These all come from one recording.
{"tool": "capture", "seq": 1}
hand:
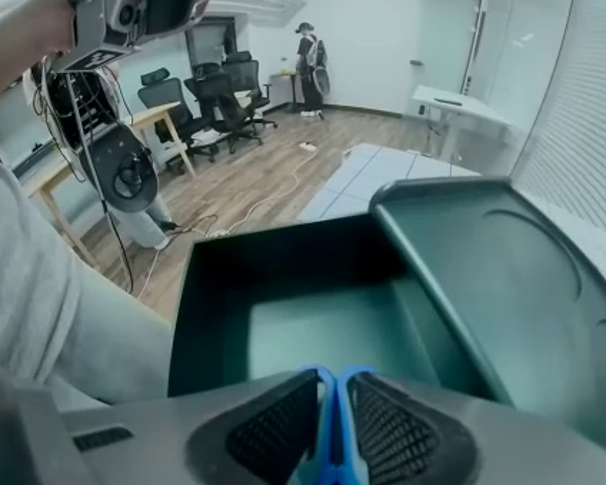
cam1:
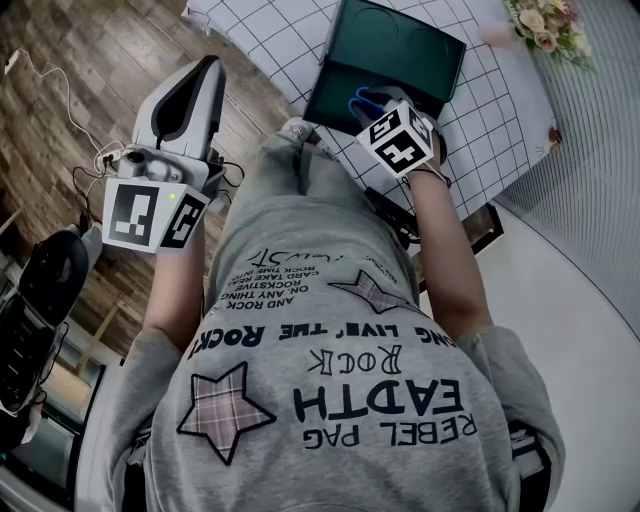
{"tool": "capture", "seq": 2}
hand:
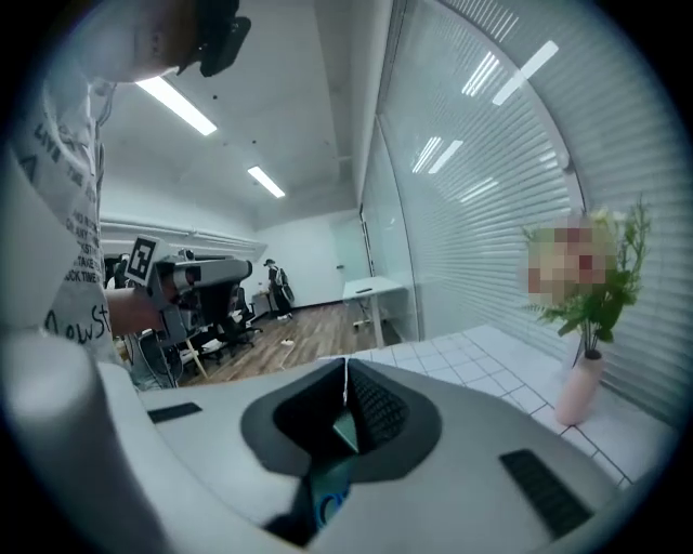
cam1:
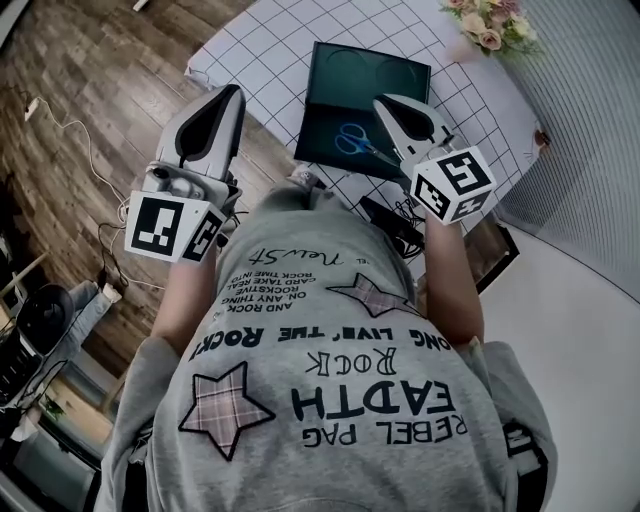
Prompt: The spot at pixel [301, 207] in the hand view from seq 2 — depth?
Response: Roughly 440.9 cm

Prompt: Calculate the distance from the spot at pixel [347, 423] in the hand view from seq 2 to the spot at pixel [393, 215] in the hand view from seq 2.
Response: Roughly 156.2 cm

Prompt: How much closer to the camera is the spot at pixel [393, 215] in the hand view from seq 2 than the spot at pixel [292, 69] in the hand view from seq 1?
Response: 209.4 cm

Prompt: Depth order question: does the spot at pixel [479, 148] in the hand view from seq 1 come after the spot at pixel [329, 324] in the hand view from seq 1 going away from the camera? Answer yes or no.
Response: Yes

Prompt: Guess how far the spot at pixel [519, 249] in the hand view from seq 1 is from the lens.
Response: Roughly 9.3 cm

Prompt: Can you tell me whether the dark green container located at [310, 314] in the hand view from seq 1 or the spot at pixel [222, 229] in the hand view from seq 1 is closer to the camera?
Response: The dark green container located at [310, 314] in the hand view from seq 1

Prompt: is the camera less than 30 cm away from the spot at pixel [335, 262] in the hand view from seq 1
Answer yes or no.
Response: Yes

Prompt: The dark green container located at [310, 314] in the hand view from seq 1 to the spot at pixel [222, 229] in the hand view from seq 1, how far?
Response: Roughly 157.2 cm

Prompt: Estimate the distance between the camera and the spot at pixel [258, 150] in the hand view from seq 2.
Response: Roughly 238.4 cm

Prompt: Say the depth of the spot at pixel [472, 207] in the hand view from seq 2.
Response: Roughly 49.6 cm

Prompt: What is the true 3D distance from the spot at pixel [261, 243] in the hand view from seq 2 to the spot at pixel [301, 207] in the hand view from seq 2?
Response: Roughly 155.9 cm

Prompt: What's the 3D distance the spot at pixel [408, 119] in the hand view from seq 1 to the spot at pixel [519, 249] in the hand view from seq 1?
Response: Roughly 422.2 cm

